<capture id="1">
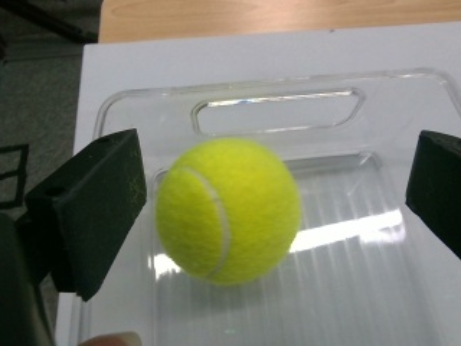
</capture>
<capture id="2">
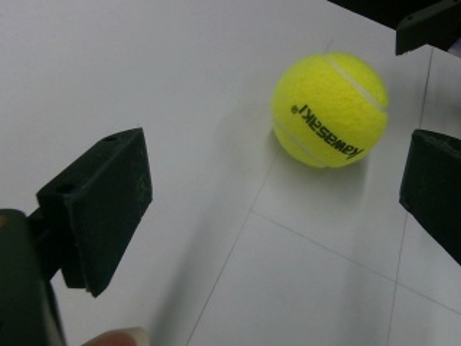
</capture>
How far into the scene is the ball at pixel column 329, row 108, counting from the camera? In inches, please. 6.1
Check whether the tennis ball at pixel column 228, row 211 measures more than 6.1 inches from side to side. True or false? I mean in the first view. False.
